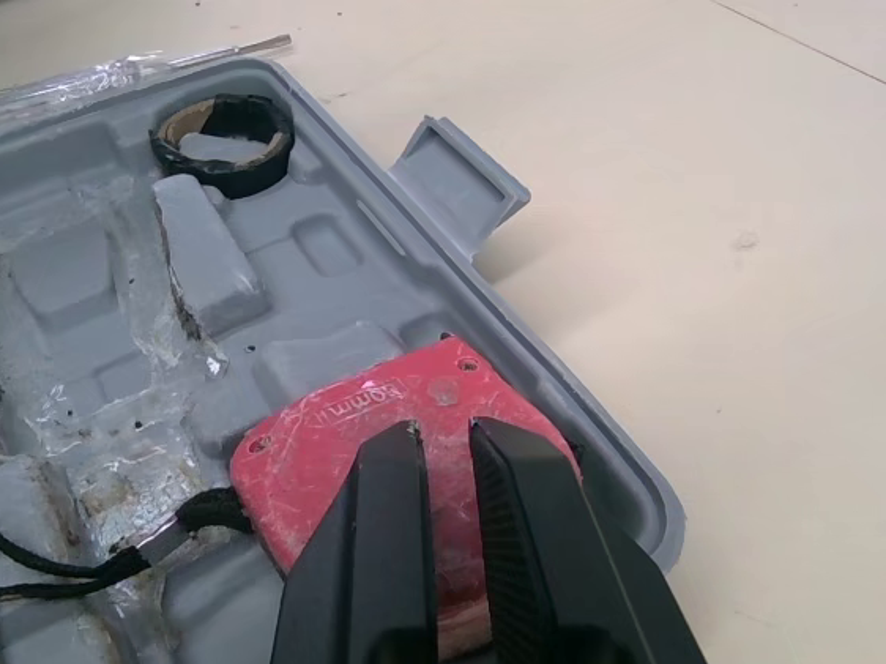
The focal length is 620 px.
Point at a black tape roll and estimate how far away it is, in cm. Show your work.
Location: (249, 117)
Opposite edges: (152, 146), (292, 146)
Size in the image = 292 − 152 = 140 px
Real size ≈ 4.4 cm
Depth = focal length × real size / size in the image = 620 × 4.4 / 140 = 19.5 cm
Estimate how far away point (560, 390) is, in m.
0.131
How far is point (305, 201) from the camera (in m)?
0.182
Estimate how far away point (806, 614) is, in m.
0.117
